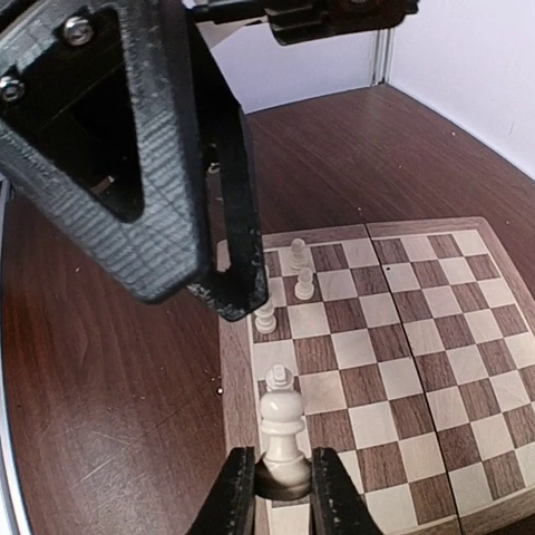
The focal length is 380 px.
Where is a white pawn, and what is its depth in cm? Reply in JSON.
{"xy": [304, 289], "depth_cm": 30.5}
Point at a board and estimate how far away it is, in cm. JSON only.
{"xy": [422, 357], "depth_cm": 26.9}
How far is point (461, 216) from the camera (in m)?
0.41
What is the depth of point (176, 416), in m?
0.27
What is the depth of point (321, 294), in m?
0.31
